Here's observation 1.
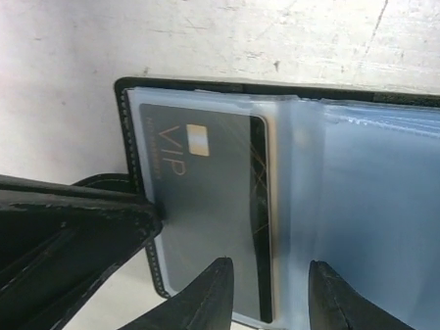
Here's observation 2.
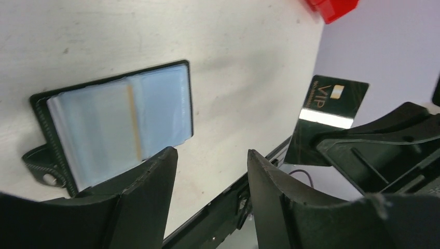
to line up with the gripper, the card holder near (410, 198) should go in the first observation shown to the left.
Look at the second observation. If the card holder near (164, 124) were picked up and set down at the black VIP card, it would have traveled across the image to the right.
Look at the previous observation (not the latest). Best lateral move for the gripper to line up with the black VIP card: left.
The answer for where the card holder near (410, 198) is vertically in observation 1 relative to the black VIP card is down.
